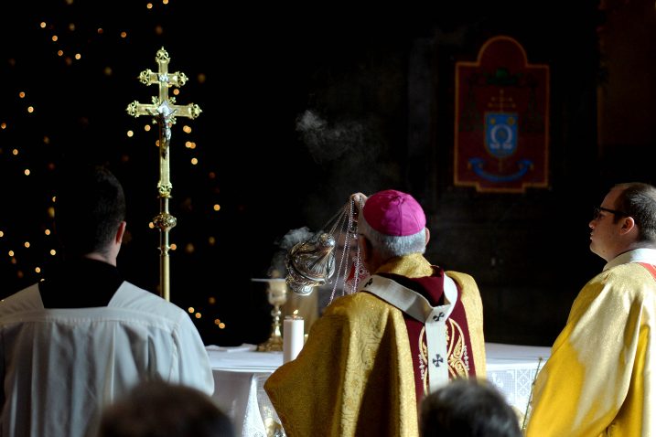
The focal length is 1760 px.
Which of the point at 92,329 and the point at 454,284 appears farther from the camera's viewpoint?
the point at 454,284

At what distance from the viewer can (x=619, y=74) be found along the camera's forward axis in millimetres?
14660

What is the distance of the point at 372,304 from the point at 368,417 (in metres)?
0.34

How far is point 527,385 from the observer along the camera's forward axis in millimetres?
7724

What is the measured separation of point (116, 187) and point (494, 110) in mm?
9637

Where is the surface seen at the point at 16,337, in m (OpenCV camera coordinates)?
(-0.71, 0.27, 4.00)

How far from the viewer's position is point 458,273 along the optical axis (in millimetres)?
5784

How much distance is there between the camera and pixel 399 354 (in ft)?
17.1

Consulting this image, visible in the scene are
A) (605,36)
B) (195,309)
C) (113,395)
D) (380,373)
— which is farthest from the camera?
(605,36)

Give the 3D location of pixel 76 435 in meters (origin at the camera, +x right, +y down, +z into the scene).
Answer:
(-0.57, 0.49, 3.97)

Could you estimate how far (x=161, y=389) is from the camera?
101 inches

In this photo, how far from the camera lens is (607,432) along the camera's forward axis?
6083mm

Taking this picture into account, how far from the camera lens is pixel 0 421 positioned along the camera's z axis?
4.02 metres

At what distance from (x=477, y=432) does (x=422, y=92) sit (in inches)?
407

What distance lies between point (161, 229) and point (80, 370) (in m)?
4.27

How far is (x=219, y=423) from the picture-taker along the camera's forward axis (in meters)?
2.58

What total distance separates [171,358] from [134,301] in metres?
0.16

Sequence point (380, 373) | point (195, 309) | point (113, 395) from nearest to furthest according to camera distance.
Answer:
point (113, 395), point (380, 373), point (195, 309)

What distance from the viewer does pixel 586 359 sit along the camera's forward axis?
5.96 meters

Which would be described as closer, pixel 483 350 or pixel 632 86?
pixel 483 350

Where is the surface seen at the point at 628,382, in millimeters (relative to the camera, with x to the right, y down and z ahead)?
(1014, 555, 5948)

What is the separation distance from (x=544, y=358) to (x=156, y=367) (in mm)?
4267

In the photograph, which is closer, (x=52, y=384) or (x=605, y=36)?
(x=52, y=384)
